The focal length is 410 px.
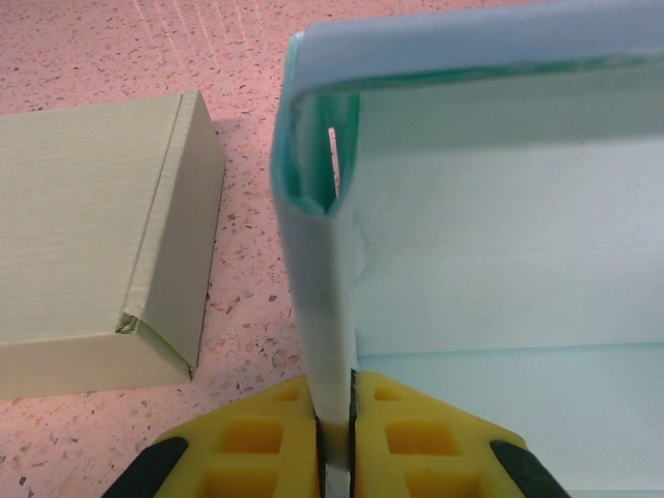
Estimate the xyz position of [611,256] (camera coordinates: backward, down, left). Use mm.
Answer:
(-103, 2, -72)

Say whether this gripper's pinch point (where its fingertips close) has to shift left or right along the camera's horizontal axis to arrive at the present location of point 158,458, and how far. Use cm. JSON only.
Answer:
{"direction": "left", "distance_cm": 2.6}

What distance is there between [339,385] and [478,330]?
0.244 ft

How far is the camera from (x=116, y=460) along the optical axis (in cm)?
12.1

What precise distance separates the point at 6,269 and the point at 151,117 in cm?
7.1

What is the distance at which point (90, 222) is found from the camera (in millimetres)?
124

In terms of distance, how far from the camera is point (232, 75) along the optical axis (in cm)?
23.9

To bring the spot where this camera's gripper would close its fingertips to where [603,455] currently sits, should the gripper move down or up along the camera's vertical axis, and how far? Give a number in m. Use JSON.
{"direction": "down", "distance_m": 0.023}

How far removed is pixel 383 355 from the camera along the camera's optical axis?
0.13 metres

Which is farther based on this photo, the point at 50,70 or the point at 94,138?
the point at 50,70

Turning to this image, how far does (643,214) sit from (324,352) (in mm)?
85

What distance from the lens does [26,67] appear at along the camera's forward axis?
26.9 cm

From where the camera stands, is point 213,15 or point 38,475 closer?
point 38,475

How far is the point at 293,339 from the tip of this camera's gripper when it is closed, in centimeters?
4.8

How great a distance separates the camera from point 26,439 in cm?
12.7

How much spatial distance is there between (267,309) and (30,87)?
0.769 ft

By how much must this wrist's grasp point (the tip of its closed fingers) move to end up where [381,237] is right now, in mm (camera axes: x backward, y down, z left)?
(-8, -37, -11)

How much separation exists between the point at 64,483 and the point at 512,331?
0.14 m

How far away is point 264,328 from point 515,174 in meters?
0.10

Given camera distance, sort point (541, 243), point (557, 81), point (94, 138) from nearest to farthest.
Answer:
point (557, 81) → point (541, 243) → point (94, 138)

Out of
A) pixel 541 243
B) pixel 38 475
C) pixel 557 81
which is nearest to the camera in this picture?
pixel 557 81

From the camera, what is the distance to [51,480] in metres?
0.12

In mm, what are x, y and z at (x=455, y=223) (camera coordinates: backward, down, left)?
(-97, -6, -30)

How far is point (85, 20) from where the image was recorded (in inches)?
11.94

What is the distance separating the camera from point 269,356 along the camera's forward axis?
136mm

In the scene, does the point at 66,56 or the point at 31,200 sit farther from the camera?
the point at 66,56

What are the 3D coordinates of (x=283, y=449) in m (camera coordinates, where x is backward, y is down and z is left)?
(-0.060, 0.030, 0.007)
